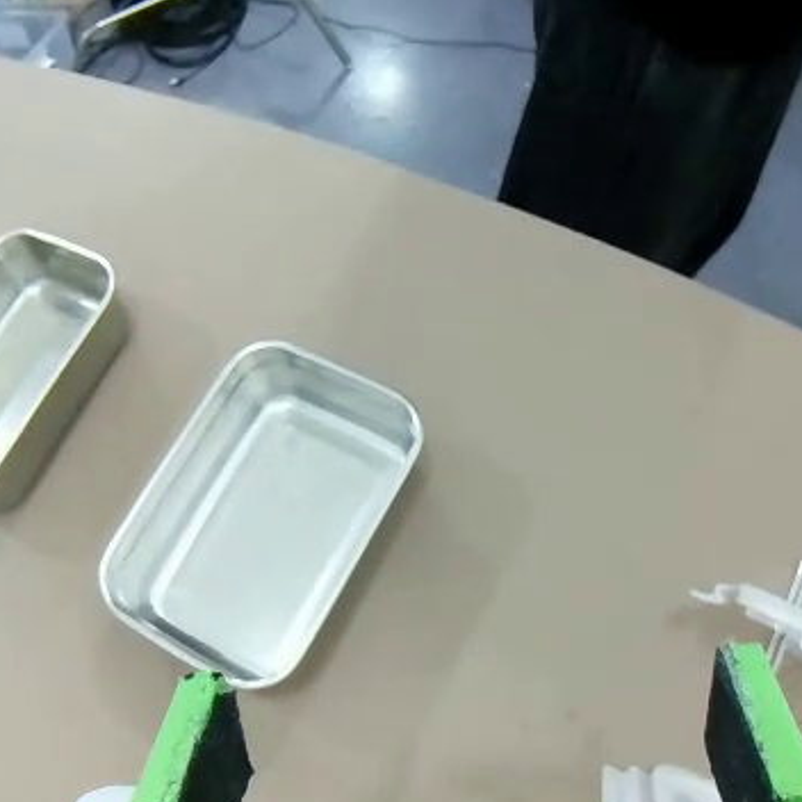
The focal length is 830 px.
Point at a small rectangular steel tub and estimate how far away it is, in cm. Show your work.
Location: (240, 543)
Edge pixels: (166, 455), (353, 564)
Apparent span = √((353 - 166)² + (564 - 455)²) = 216 px
Physical span ≈ 12.6 cm
Depth = focal length · physical span / apparent span = 830 · 12.6 / 216 = 48.4 cm
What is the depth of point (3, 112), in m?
0.641
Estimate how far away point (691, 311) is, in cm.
54.4
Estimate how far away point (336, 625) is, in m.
0.473
